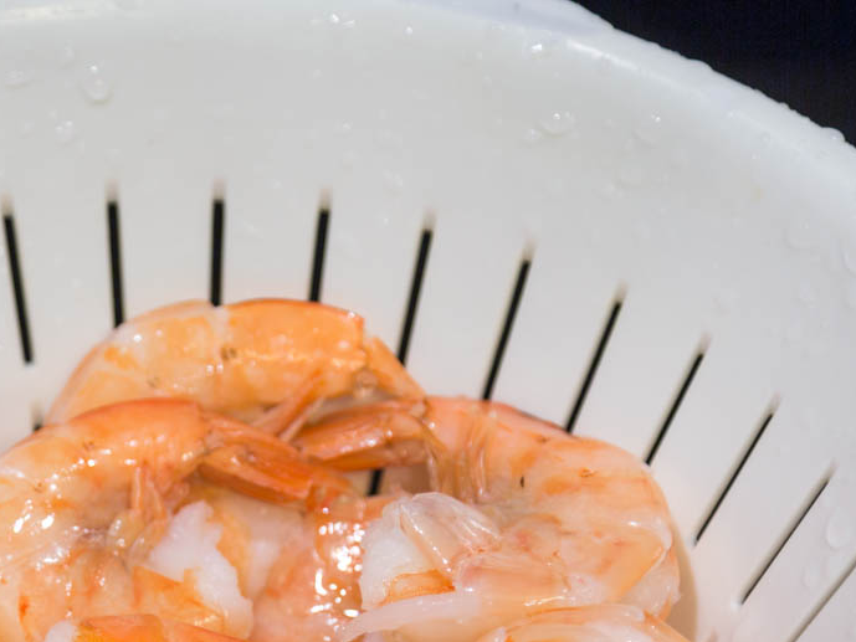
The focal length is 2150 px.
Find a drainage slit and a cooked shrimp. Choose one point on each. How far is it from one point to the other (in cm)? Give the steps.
Drainage slit: pixel (16, 284), depth ≈ 37.4 cm
Cooked shrimp: pixel (118, 522), depth ≈ 34.1 cm
Gap in the image plane ≈ 4.6 cm
Depth gap = 37.4 − 34.1 = 3.3 cm
Total distance = √(gap in the image plane² + depth gap²) = √(4.6² + 3.3²) = 5.7 cm
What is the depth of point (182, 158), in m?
0.363
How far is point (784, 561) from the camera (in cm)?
33.4
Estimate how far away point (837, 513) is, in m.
0.323
